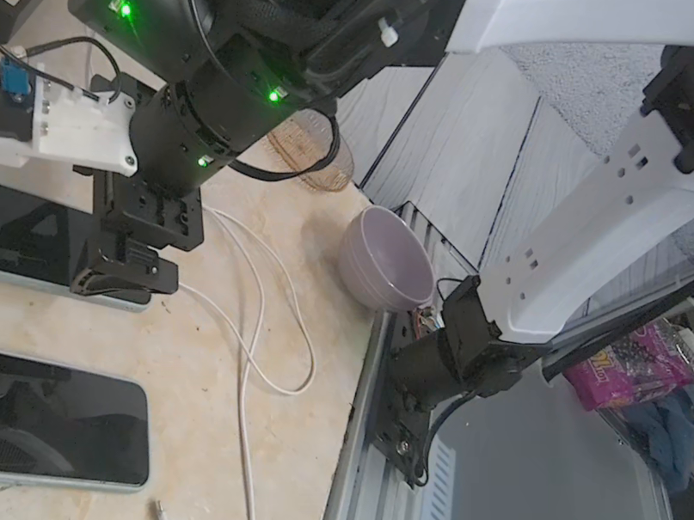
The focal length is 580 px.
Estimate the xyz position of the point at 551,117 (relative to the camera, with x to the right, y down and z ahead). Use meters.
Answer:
(0.301, -0.213, 1.053)

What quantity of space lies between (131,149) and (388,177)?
531 mm

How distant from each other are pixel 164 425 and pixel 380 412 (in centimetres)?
24.1

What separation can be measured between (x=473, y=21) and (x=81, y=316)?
292 mm

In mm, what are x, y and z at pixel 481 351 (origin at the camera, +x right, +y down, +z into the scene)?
(107, 76, 566)

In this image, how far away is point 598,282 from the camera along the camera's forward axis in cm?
50.6

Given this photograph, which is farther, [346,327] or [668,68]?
[346,327]

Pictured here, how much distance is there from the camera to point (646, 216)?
1.476ft

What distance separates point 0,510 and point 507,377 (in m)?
0.424

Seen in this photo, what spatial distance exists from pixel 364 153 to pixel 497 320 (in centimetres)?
31.9

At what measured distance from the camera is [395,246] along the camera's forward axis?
69.9 centimetres

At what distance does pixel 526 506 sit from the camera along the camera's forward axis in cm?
71.1

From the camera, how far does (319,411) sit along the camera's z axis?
1.731ft

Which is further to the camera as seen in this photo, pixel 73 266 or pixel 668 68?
pixel 668 68

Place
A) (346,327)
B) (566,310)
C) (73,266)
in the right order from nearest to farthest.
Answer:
(73,266) → (566,310) → (346,327)

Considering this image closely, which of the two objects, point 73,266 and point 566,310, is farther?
point 566,310

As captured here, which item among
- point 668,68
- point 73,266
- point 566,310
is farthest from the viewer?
point 566,310

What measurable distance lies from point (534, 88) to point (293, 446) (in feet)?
2.461

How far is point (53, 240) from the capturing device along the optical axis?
14.99 inches

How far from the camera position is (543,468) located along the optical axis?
2.567 ft

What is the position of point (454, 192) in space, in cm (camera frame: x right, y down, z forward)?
(13.4, -8.8, 88.1)

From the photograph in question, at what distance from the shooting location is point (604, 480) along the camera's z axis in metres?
0.892

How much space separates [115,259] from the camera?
319 mm
